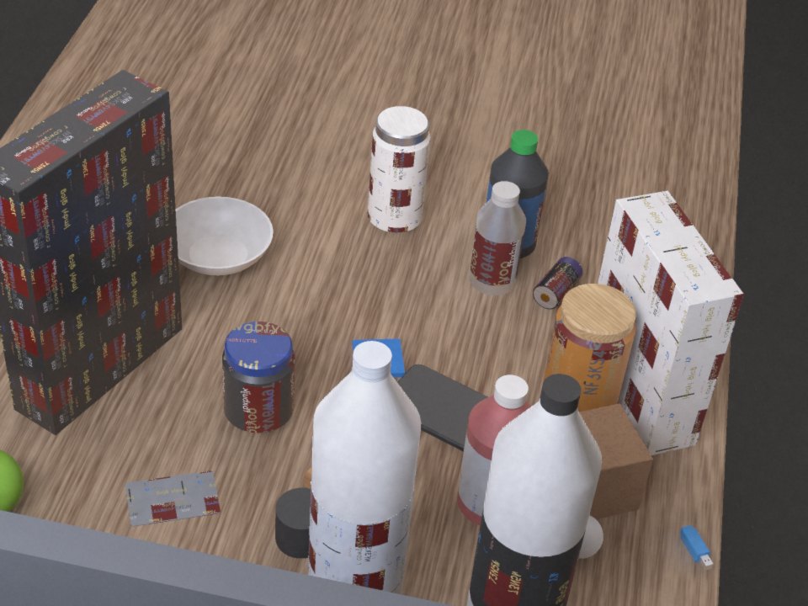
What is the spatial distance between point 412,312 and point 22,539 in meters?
0.981

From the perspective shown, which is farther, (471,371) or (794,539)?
(794,539)

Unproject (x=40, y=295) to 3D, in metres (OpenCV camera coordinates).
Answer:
(-0.333, -0.007, 1.298)

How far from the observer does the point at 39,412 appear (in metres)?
1.415

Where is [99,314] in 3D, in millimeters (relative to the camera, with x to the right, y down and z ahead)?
(-300, 11, 1394)

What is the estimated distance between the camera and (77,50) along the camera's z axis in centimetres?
191.7

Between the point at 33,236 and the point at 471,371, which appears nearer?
the point at 33,236

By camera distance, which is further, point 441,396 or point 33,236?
point 441,396

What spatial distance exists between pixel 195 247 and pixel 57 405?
0.305 metres

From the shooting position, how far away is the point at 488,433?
4.264ft

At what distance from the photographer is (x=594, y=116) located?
1888 mm

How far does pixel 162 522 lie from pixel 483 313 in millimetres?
447

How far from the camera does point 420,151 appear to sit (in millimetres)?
1606

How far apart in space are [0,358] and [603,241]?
0.710 metres

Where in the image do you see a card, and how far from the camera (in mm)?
(172, 498), 1375 mm

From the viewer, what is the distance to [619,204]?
141.1 centimetres

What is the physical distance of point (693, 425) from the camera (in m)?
1.445

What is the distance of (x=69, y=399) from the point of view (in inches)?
55.70

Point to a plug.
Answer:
(696, 546)
